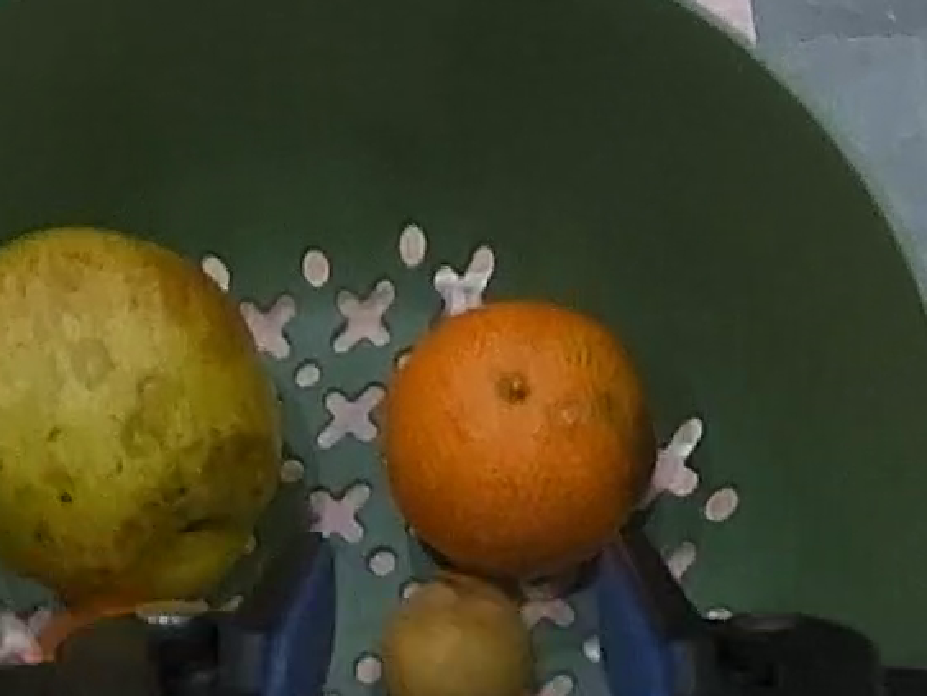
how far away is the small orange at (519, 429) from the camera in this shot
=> approx. 7.7 inches
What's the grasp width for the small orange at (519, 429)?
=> approx. 1.7 inches
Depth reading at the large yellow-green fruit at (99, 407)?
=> approx. 7.2 inches
